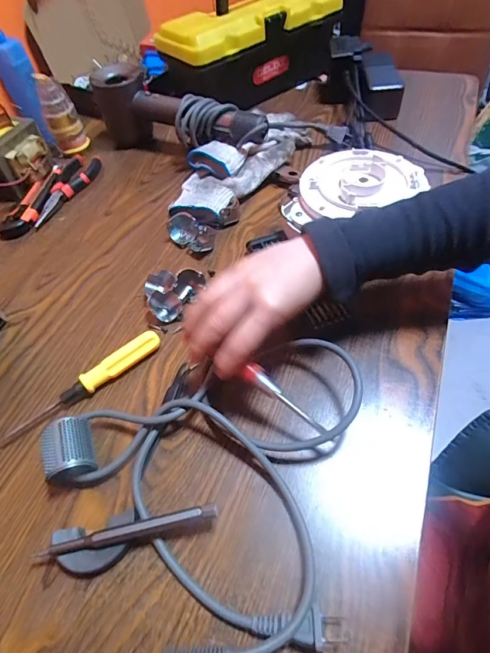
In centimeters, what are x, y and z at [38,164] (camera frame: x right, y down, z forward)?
(-29.6, -23.3, 55.4)

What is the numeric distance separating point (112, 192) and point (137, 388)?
33.0 centimetres

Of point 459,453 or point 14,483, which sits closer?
point 14,483

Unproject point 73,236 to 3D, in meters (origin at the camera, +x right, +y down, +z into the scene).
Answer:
(-0.220, -0.115, 0.494)

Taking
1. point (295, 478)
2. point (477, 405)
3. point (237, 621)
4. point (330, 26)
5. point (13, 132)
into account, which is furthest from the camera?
point (477, 405)

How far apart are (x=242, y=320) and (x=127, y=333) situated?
17.5 cm

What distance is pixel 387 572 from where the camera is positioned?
27.2 centimetres

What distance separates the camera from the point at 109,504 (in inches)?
12.09

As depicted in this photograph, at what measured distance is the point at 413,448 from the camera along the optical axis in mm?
332

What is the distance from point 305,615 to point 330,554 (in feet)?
0.151

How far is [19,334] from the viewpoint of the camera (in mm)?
420

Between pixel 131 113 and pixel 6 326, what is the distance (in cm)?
36.5

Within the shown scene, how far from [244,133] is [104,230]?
0.231 metres

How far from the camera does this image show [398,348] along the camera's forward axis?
37.3cm

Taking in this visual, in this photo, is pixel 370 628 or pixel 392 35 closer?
pixel 370 628

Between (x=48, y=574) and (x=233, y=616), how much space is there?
0.457ft

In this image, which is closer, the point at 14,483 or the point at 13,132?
the point at 14,483

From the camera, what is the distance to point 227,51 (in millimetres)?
567

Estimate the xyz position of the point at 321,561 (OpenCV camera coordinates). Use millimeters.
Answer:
(55, 169, 277)

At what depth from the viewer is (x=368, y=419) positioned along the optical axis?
1.139ft

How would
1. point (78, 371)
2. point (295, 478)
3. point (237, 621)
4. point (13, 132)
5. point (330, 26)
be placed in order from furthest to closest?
point (330, 26)
point (13, 132)
point (78, 371)
point (295, 478)
point (237, 621)

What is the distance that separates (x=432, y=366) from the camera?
0.364m

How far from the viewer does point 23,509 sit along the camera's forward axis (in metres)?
0.310
